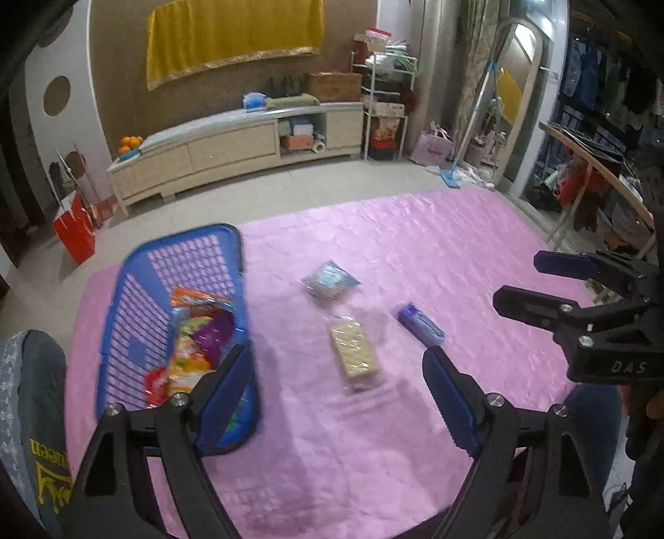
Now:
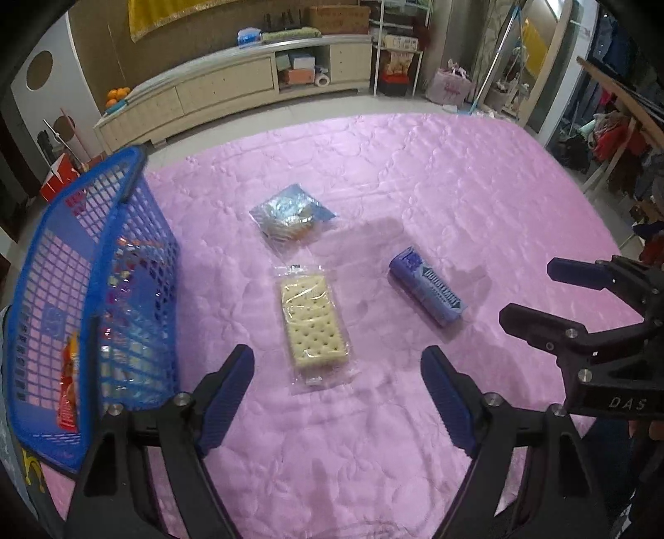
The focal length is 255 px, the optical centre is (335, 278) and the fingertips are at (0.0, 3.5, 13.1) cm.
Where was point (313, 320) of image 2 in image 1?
[355, 349]
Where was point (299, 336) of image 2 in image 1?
[348, 358]
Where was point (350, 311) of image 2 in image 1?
[376, 344]
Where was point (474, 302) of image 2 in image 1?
[454, 334]
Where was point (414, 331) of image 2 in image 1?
[416, 353]
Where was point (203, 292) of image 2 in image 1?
[272, 335]
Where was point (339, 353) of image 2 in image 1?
[374, 368]
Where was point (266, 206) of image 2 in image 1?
[314, 276]
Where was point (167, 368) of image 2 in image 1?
[251, 387]
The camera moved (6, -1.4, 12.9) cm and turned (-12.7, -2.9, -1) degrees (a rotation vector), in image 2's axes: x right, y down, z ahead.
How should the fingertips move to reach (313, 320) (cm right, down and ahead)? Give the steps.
Same point in image 1: (355, 349)
Lens distortion: small
Corrected for the turn = (355, 349) rotated by (12.7, 2.9, 1) degrees = (366, 291)
Parallax in x = 366 - 313 = 53 px
Pixels from centre = 366 - 335 = 31 px
Depth = (focal length * move right - pixels from centre * move ahead) / parallax = (255 * 6 - 31 * 12.9) / 53 = (1530 - 399.9) / 53 = 1130.1 / 53 = 21.3 cm
Right of the camera = (x - centre x) * depth / focal length = (313 - 335) * 21.3 / 255 = -1.8 cm
Down from the camera = (y - centre y) * depth / focal length = (320 - 278) * 21.3 / 255 = 3.5 cm
Offset = (right, down, depth) - fingertips = (-1.8, 3.5, 21.3) - (0.0, 3.5, 13.1) = (-1.8, 0.0, 8.2) cm
Would closing now pinch that exact spot? no
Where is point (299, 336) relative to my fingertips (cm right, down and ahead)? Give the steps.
Same point in image 1: (348, 358)
Lens distortion: small
Corrected for the turn = (348, 358) rotated by (12.7, 2.9, 1) degrees = (359, 300)
Parallax in x = 359 - 299 = 60 px
Pixels from centre = 359 - 335 = 24 px
Depth = (focal length * move right - pixels from centre * move ahead) / parallax = (255 * 6 - 24 * 12.9) / 60 = (1530 - 309.6) / 60 = 1220.4 / 60 = 20.3 cm
Right of the camera ≈ -3.0 cm
Down from the camera ≈ 4.7 cm
Offset = (right, down, depth) - fingertips = (-3.0, 4.7, 20.3) - (0.0, 3.5, 13.1) = (-3.0, 1.2, 7.2) cm
Would closing now pinch that exact spot? no
